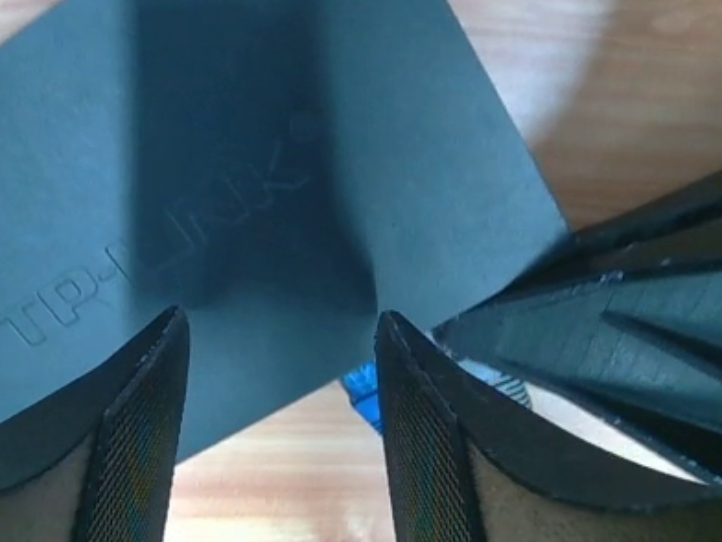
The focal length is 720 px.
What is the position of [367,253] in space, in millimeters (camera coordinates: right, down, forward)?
(1, -4, 151)

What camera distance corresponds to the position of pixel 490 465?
0.076 metres

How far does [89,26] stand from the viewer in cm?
12.7

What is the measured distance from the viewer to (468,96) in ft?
0.457

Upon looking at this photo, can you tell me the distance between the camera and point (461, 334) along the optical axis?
167mm

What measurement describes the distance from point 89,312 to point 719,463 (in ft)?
0.442

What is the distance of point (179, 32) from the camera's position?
12.9cm

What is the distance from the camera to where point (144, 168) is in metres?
0.139

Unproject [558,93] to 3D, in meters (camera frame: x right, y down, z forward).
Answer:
(0.045, -0.041, 0.167)

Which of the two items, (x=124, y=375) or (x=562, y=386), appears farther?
(x=562, y=386)

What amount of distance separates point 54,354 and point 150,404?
0.063m

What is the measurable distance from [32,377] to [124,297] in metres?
0.031

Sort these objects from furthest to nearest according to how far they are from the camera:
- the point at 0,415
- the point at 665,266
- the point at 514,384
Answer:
1. the point at 514,384
2. the point at 0,415
3. the point at 665,266

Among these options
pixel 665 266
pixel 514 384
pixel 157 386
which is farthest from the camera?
pixel 514 384

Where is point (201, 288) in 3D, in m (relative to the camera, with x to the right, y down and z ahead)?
(-0.034, 0.004, 0.151)

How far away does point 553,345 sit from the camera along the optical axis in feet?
0.526

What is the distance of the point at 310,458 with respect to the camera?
205 mm

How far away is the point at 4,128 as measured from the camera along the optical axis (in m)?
0.133

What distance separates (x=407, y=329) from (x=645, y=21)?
90mm

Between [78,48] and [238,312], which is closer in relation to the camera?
[78,48]

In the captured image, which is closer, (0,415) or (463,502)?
(463,502)

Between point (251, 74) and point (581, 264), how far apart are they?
0.077 metres

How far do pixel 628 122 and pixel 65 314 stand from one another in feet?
0.443
